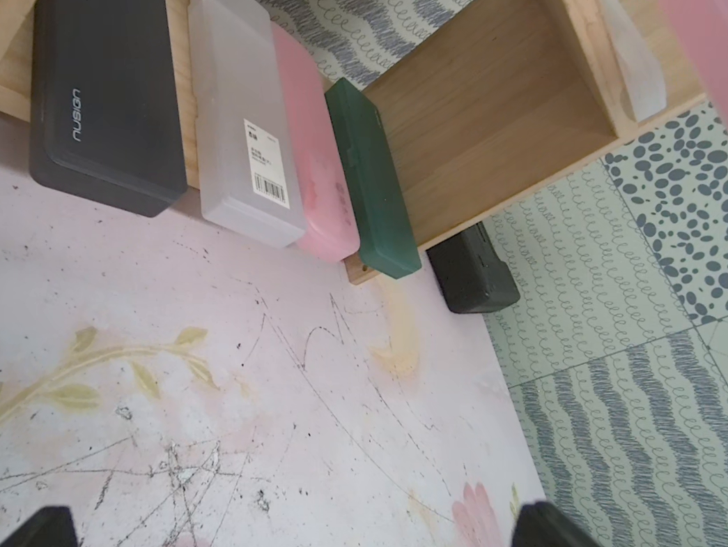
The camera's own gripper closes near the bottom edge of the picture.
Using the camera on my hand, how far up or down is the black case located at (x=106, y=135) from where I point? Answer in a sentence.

In the gripper frame, the vertical correction needed to align with the black case located at (x=106, y=135) is 4.1 centimetres up.

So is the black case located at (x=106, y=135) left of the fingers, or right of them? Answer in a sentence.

In the photo, the black case located at (x=106, y=135) is found to the left of the gripper.

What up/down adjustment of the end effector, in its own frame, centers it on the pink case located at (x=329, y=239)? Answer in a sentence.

For the arm to point straight at the pink case located at (x=329, y=239), its up/down shift in the tool frame is 5.5 centimetres down.

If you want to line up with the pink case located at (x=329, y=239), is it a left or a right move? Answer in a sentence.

Measured against the claw, the pink case located at (x=329, y=239) lies right.

